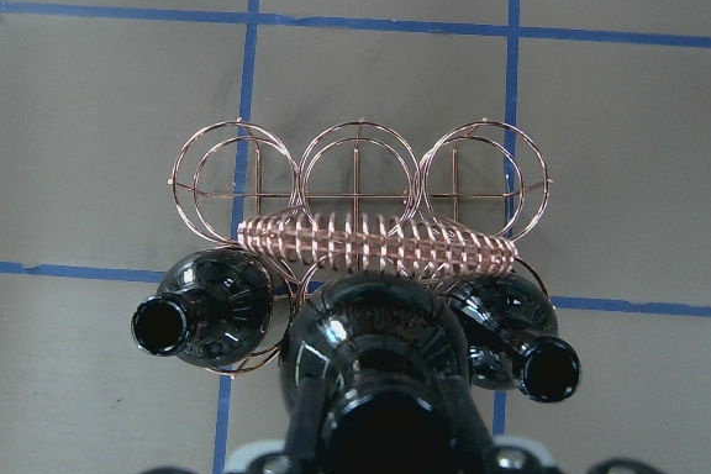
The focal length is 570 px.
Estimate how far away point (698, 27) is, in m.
0.511
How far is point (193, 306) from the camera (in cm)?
26.2
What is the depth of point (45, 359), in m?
0.506
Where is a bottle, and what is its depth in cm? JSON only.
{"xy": [206, 316], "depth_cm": 27.6}
